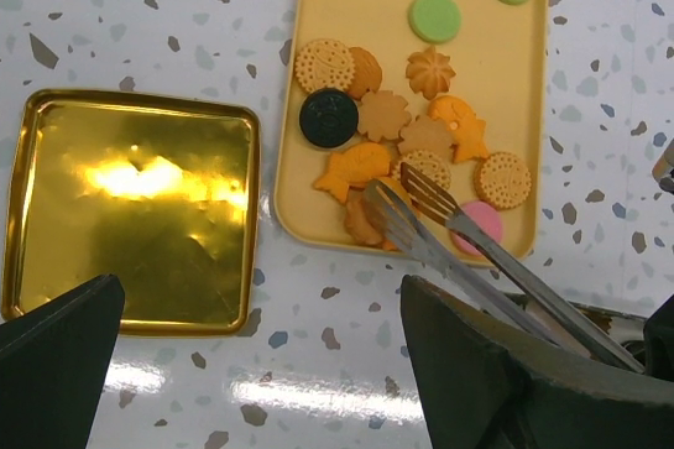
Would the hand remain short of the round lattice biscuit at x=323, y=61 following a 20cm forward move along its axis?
yes
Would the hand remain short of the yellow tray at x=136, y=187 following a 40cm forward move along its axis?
no
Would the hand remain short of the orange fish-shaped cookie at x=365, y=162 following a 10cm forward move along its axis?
yes
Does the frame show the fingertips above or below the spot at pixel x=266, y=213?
below
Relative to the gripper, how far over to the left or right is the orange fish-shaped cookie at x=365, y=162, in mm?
right by 71
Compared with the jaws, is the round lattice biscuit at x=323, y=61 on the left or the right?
right
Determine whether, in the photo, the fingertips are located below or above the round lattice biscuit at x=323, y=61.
below
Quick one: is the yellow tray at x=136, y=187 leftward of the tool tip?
yes
